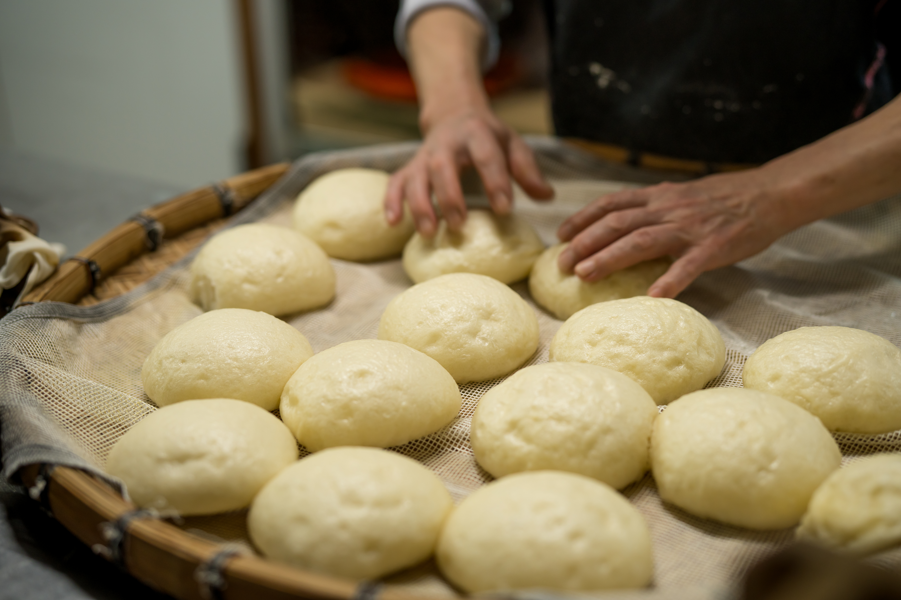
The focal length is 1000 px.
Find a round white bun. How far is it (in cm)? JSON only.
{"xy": [546, 537], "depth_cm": 48.4}
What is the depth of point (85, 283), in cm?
70.8
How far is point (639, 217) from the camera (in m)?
0.670
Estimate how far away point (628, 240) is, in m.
0.664
